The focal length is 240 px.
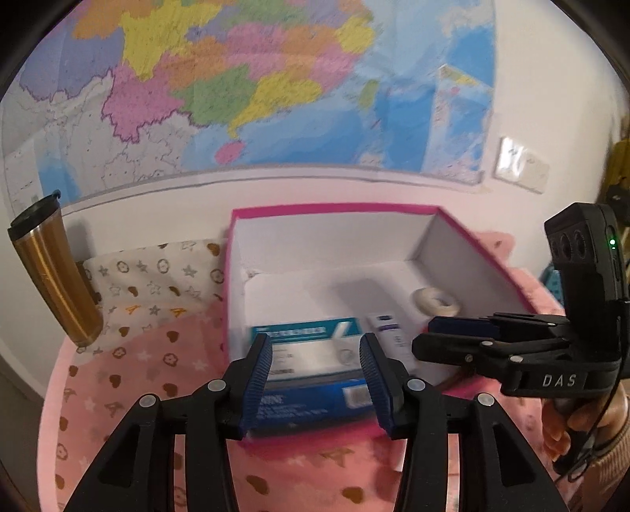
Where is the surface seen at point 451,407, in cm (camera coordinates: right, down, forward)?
(4.6, 4.5, 6.5)

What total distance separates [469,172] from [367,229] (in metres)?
0.230

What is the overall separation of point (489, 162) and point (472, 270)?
23.4 cm

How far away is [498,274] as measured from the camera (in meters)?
0.230

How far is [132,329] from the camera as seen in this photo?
0.246m

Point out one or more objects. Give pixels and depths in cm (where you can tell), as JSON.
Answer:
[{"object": "gold tumbler", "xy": [51, 276]}, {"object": "medicine box", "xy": [307, 343], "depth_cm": 23.6}]

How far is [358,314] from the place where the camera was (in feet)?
0.967

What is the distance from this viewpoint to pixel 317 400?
15.6cm

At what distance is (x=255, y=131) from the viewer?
24.6cm

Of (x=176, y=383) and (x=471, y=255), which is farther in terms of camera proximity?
(x=471, y=255)

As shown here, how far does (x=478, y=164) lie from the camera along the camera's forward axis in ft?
1.066

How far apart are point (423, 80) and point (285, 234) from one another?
292mm

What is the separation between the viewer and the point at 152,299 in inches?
11.43

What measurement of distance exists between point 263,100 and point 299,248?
196 mm

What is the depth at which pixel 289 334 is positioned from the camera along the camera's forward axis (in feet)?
0.793

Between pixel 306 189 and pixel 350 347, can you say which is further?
pixel 306 189

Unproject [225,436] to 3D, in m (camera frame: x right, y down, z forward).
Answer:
(-0.030, 0.052, 0.063)
